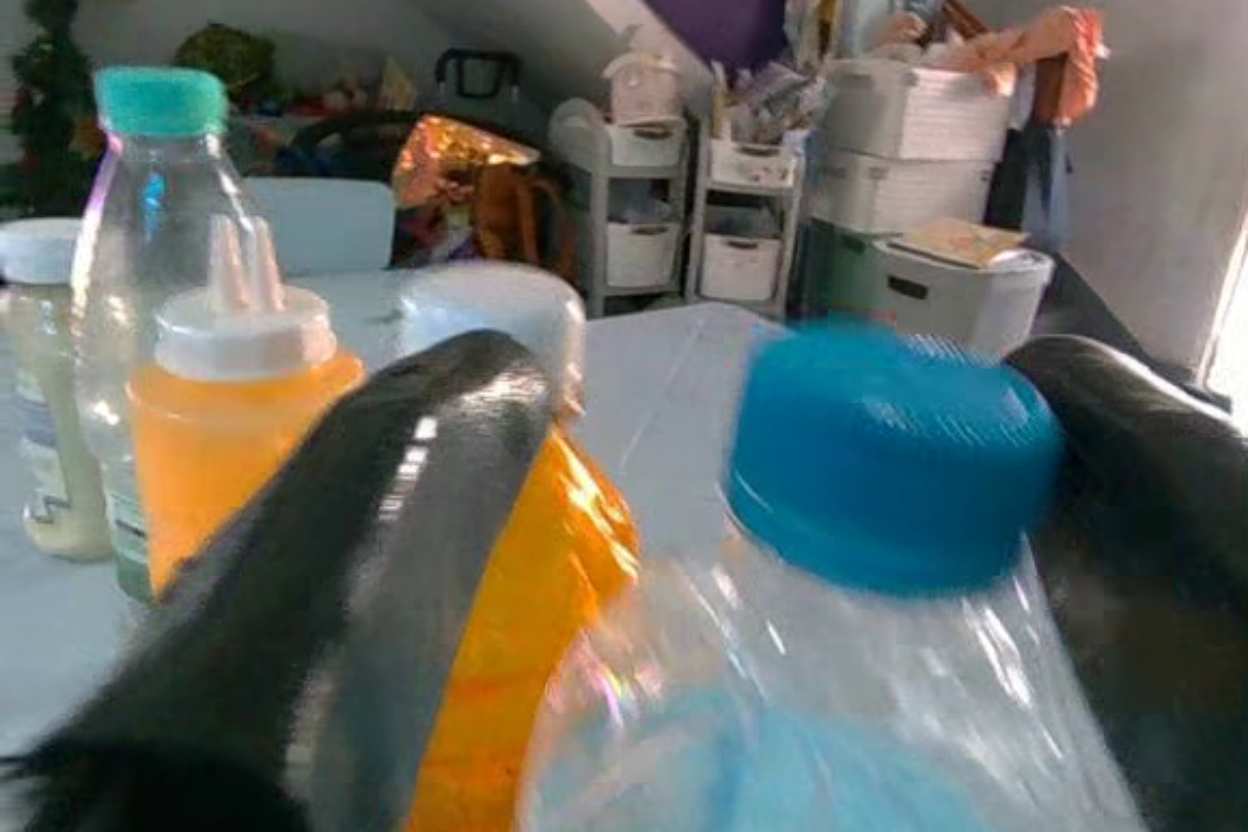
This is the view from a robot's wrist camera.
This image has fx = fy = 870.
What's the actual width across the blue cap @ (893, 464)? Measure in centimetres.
Around 2.9 cm, I'd say.

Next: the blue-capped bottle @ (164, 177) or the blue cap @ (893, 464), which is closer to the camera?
The blue cap, I think.

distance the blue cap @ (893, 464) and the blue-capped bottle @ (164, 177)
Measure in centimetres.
24.2 cm

